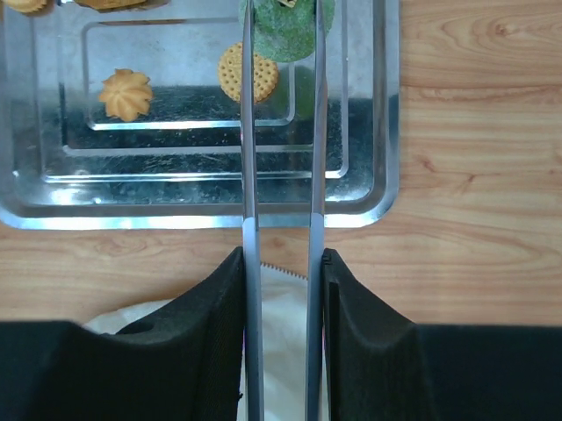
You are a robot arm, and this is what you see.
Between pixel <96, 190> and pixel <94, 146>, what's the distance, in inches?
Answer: ~1.5 in
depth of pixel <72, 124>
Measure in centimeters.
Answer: 33.3 cm, roughly.
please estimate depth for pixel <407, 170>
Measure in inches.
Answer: 12.2 in from the camera.
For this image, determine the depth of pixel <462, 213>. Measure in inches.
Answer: 12.2 in, roughly.
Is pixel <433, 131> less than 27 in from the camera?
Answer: yes
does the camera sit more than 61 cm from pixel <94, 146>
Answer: no
